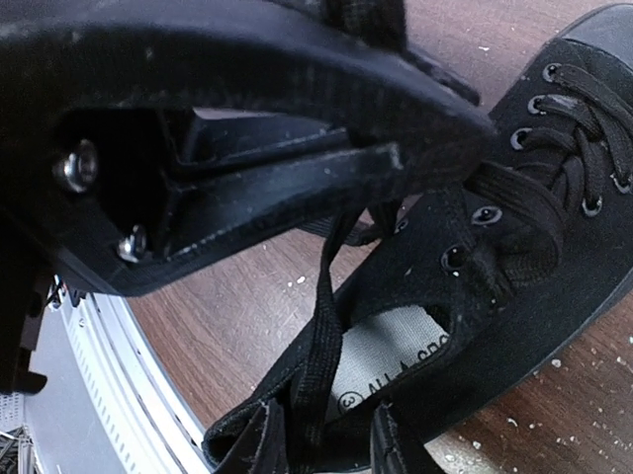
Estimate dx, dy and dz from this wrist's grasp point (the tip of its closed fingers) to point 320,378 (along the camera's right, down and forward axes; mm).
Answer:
(-2, -12, 1)

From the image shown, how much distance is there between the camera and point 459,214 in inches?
2.81

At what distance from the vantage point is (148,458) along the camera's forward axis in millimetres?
207

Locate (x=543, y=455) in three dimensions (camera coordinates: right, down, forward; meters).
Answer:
(0.093, 0.093, 0.098)

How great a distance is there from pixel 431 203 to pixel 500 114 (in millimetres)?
45

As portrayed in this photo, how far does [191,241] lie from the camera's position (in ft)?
0.184

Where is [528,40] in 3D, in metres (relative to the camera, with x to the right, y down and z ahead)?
(0.111, -0.104, 0.135)

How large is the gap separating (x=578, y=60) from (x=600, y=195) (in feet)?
0.165

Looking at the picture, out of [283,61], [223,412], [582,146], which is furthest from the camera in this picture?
[223,412]

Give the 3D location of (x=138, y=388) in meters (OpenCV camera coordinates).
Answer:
(-0.150, 0.127, 0.227)

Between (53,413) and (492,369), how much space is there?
538 mm

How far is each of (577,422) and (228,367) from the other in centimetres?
18.5

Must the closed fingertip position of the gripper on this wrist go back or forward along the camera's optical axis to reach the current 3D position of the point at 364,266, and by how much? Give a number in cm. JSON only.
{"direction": "forward", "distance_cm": 1.9}

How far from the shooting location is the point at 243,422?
0.095 m

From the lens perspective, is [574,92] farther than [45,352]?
No

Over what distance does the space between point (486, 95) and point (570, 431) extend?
160 mm

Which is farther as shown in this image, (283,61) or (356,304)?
(356,304)

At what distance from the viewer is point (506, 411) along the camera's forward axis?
11.2 cm

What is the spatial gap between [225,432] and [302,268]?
0.317ft

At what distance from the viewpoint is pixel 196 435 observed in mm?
189

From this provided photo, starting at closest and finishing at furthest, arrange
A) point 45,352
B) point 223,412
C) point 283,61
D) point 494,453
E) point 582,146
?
point 283,61, point 582,146, point 494,453, point 223,412, point 45,352

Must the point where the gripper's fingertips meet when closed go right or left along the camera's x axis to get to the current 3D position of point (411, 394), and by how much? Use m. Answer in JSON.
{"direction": "right", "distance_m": 0.029}

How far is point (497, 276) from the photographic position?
68 mm

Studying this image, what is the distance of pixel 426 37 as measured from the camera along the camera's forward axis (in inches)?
6.56

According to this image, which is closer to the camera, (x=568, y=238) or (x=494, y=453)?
(x=568, y=238)

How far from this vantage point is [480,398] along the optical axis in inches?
3.70

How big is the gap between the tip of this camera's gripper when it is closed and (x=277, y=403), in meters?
0.017
